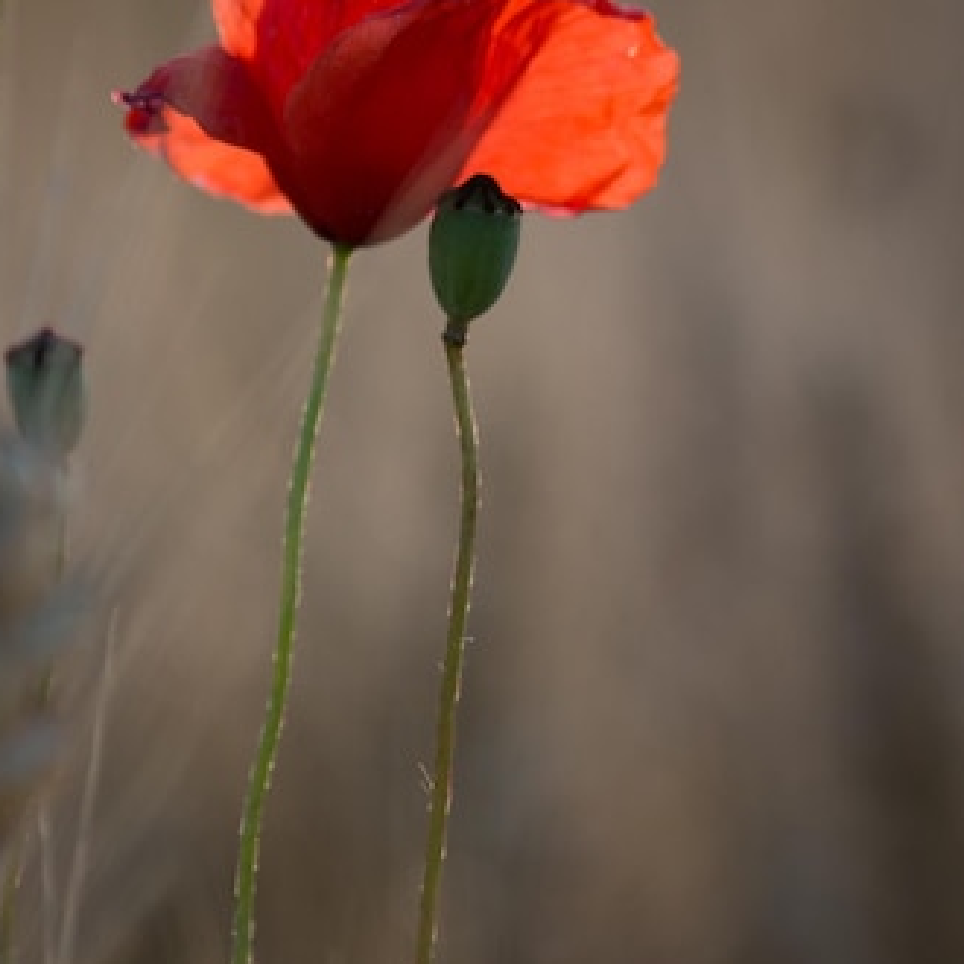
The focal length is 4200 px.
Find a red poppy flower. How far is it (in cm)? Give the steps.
Pixel: (407, 65)
Endpoints: (121, 94), (676, 77)
Apparent size = √((676 − 121)² + (94 − 77)²) = 555 px
Actual size ≈ 5.6 cm
Depth = focal length × actual size / apparent size = 4200 × 5.6 / 555 = 42.4 cm
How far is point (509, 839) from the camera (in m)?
0.564
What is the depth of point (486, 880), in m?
0.553
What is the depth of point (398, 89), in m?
0.409
